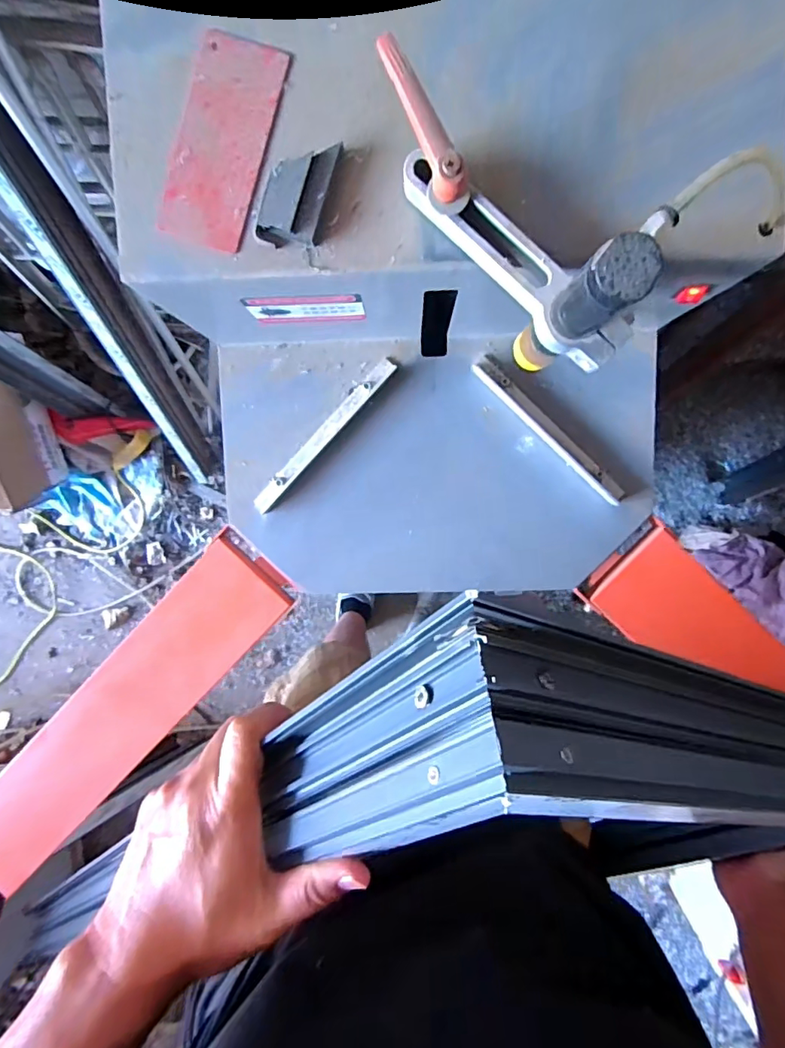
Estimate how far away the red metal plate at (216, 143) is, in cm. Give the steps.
Edges: (247, 41), (194, 246)
Real size ~ 15.9 cm
Apparent size = sqrt((247 - 194)**2 + (246 - 41)**2) = 212 px
Focal length ~ 520 px
Distance = focal length * real size / apparent size = 520 * 15.9 / 212 = 39.0 cm
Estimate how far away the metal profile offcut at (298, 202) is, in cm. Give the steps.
Edges: (341, 144), (256, 239)
Real size ~ 9.4 cm
Apparent size = sqrt((341 - 256)**2 + (239 - 144)**2) = 127 px
Distance = focal length * real size / apparent size = 520 * 9.4 / 127 = 38.5 cm
